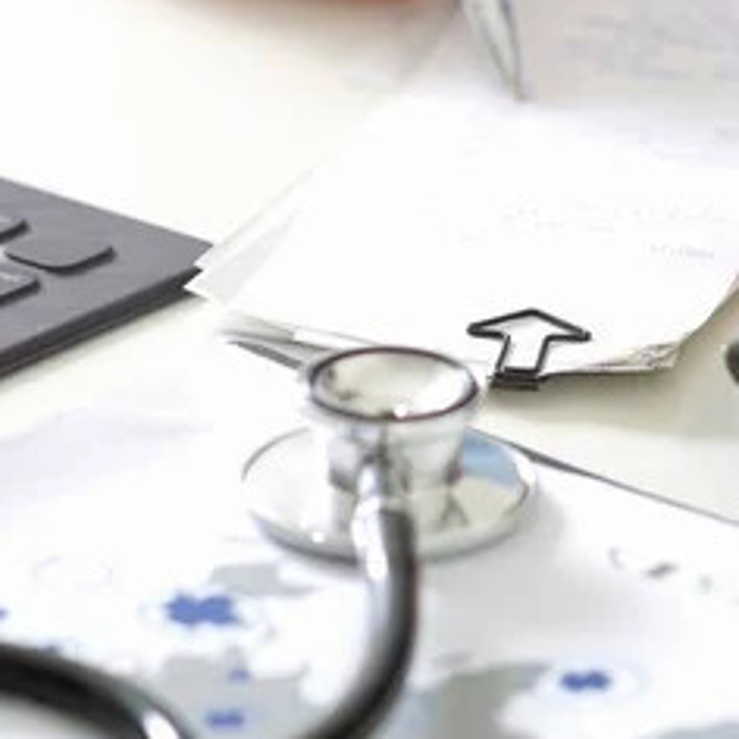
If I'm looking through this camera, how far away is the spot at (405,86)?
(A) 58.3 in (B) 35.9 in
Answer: (B) 35.9 in
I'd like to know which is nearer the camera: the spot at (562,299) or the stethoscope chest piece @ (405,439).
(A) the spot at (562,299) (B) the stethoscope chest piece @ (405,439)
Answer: (B) the stethoscope chest piece @ (405,439)
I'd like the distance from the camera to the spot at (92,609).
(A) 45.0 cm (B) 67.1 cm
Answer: (B) 67.1 cm
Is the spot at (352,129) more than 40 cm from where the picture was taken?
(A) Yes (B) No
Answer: (A) Yes
